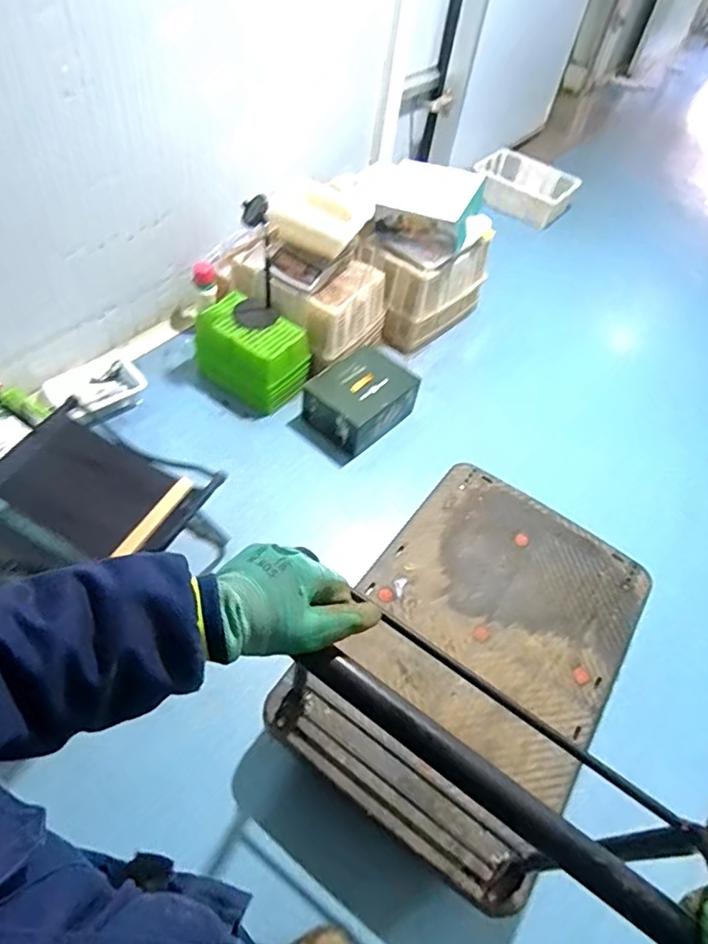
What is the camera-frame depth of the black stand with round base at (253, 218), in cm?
164.1
